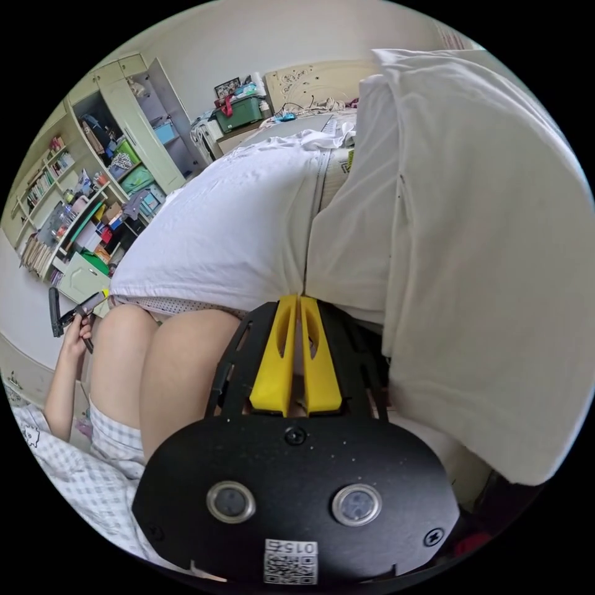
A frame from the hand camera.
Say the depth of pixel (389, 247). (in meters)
That's 0.093 meters.
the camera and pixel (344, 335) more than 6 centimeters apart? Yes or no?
yes
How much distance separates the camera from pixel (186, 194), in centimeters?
39.0 centimeters or so.
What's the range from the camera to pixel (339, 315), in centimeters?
It's about 9.8 centimeters away.
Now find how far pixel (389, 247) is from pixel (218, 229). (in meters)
0.249 meters
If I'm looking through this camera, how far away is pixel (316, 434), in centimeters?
4.4 centimeters.
